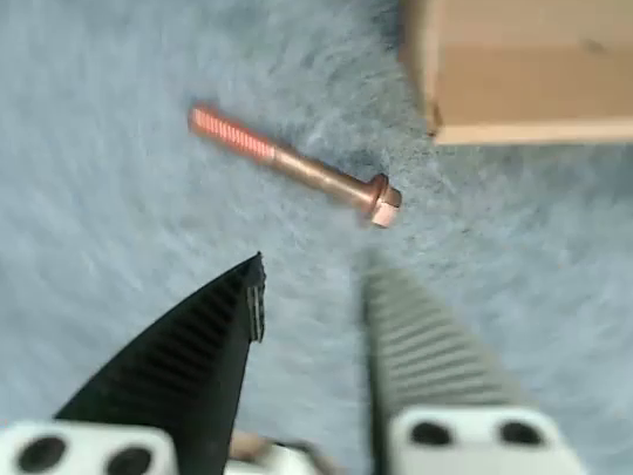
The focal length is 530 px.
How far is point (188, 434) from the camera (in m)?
0.08
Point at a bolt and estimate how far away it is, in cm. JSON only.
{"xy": [290, 162], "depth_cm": 18.0}
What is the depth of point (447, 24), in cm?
15.3
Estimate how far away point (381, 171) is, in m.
0.18
